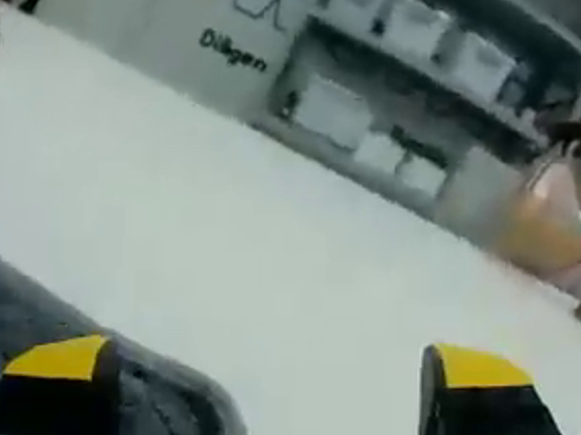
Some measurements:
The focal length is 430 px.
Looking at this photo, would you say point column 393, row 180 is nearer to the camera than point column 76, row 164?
No.

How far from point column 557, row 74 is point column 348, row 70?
~4.7 ft.

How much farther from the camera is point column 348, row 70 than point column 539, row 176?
~4.7 ft.

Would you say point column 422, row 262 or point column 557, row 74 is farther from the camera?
Point column 557, row 74.

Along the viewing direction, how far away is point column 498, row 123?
~8.1 ft.

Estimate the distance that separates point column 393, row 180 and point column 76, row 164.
~6.5 ft.

